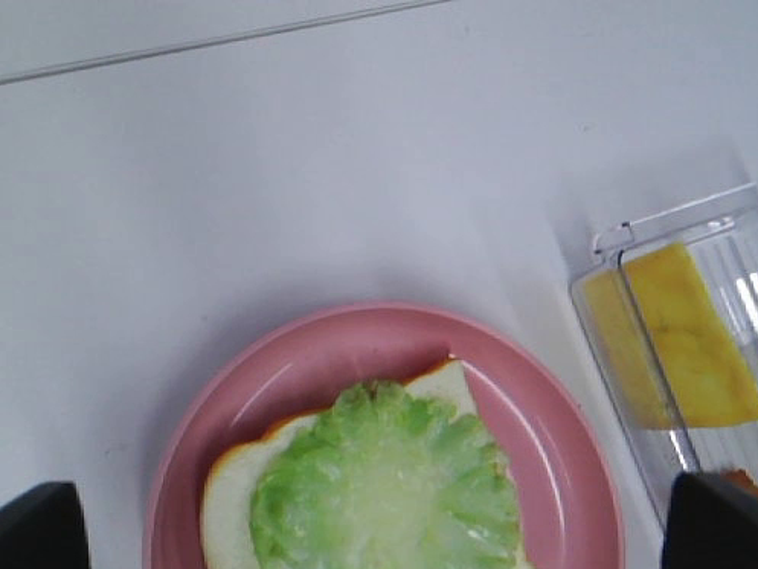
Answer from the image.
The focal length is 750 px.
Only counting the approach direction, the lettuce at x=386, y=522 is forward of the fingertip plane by 6.4 inches.
